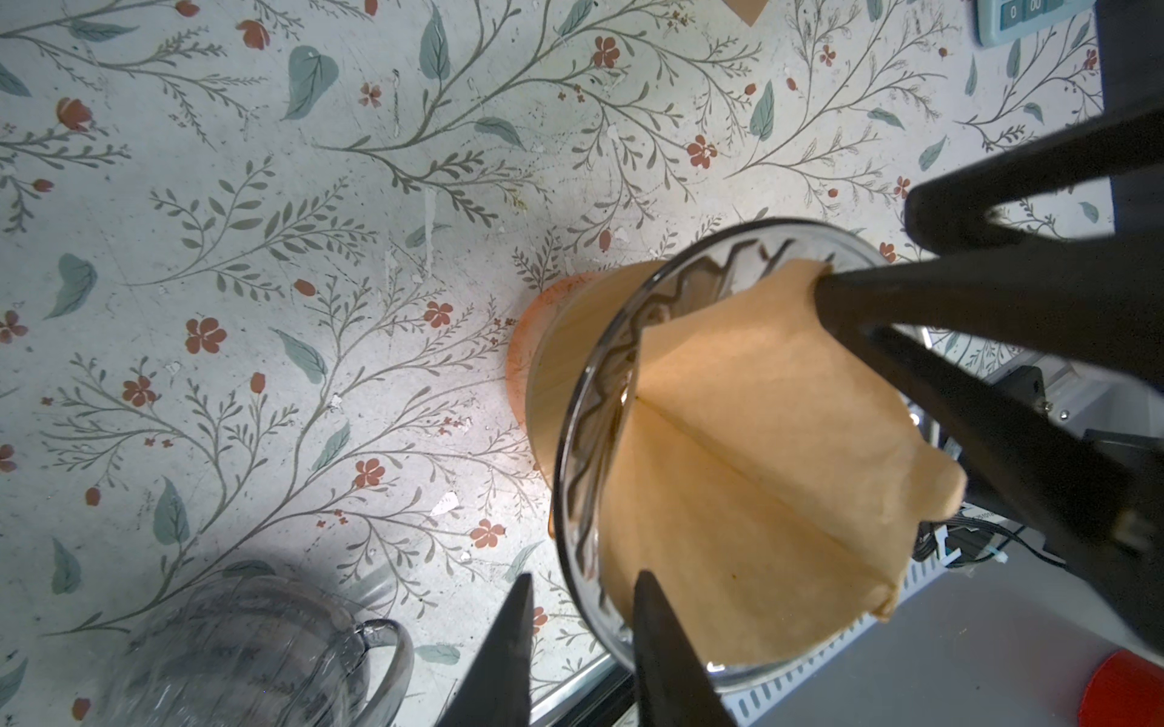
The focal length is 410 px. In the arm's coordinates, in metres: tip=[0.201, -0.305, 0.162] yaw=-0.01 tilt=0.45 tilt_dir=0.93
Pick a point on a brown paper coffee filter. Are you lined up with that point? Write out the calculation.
Brown paper coffee filter: pixel (778, 478)
Where the gripper would land: (578, 599)
Error right in the picture ≈ 0.076 m
Error up in the picture ≈ 0.011 m
Picture right, in the arm's axes = (cos(yaw), sin(yaw)) = (cos(-0.01), sin(-0.01)) = (1.000, -0.010)
Picture up, in the arm's axes = (-sin(yaw), cos(yaw)) = (0.010, 1.000)
Move = error right × picture right + error up × picture up = 0.076 × (1.000, -0.010) + 0.011 × (0.010, 1.000) = (0.076, 0.010) m
Goal = tip + move = (0.201, -0.305) + (0.076, 0.010) = (0.277, -0.295) m
Distance to move = √(0.076² + 0.010²) = 0.077 m
Lined up (within 0.02 m)? 0.077 ≥ 0.02, so no
